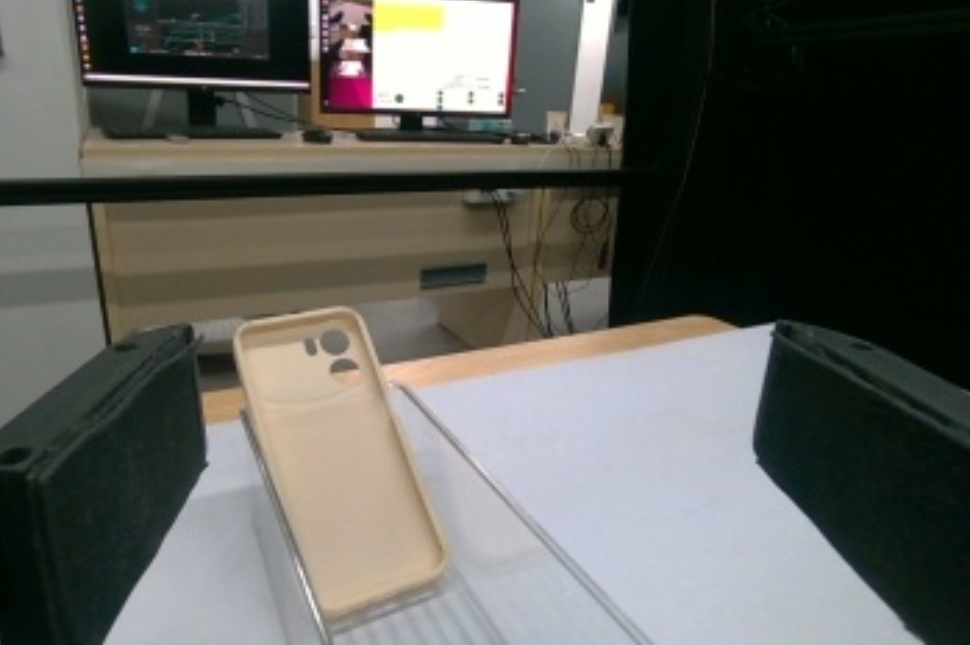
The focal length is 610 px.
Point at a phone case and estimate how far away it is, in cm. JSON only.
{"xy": [326, 429], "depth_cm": 34.4}
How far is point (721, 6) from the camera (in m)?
1.380
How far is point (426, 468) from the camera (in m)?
0.415
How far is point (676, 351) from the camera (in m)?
0.626
